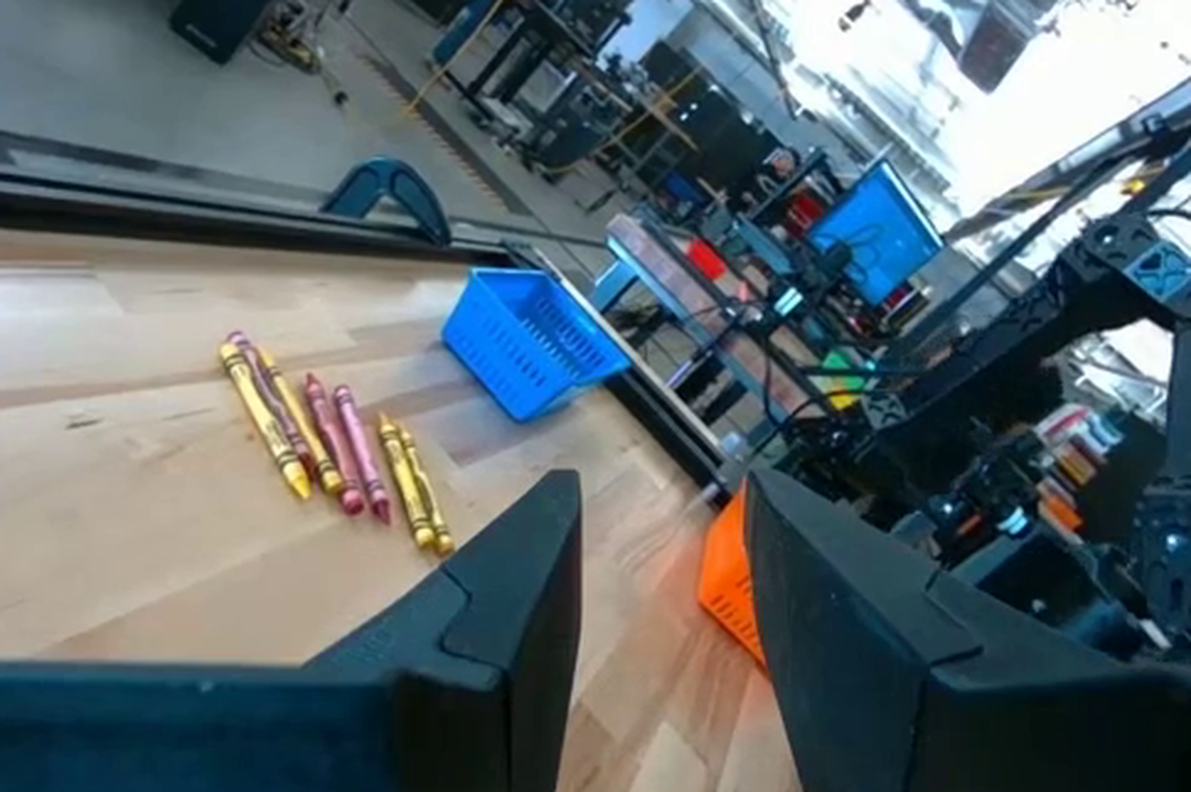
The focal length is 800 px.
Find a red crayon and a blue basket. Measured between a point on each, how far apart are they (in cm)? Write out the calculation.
Red crayon: pixel (340, 392), depth: about 42.1 cm
Blue basket: pixel (522, 333), depth: about 54.8 cm
Offset across the image: about 9.2 cm
Depth offset = 54.8 - 42.1 = 12.7 cm
Straight-line distance = sqrt(offset across the image^2 + depth offset^2) = sqrt(9.2^2 + 12.7^2) = 15.7 cm
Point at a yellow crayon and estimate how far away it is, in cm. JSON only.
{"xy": [232, 355], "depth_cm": 38.0}
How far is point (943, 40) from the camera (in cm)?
404.7
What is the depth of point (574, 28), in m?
4.433
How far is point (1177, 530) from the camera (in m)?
0.482
